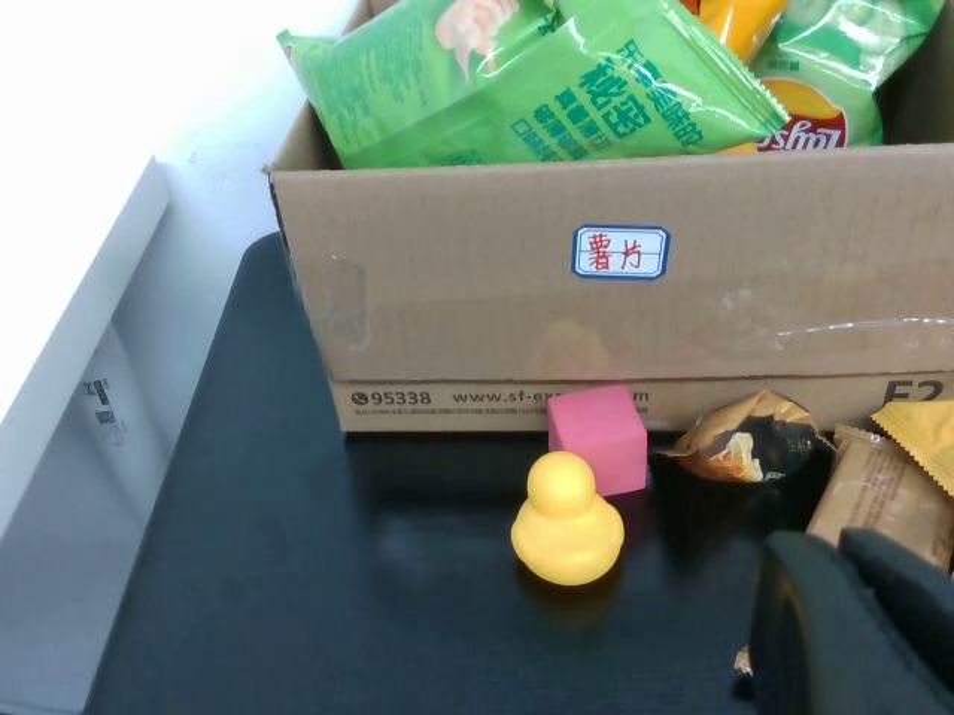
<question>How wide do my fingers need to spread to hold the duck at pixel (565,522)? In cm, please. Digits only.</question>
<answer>4.4</answer>
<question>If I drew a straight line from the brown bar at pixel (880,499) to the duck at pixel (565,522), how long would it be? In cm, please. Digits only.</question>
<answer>12.4</answer>
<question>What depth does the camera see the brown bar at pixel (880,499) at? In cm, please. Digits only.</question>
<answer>36.0</answer>
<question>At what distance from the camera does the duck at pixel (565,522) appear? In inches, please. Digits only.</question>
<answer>14.5</answer>
